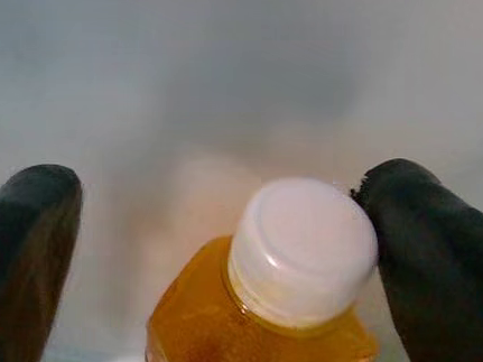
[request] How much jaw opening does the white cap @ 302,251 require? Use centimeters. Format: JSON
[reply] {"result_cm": 3}
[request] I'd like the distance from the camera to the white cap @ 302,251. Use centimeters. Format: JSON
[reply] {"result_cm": 8}
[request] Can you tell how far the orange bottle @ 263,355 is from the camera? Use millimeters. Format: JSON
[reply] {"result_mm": 90}
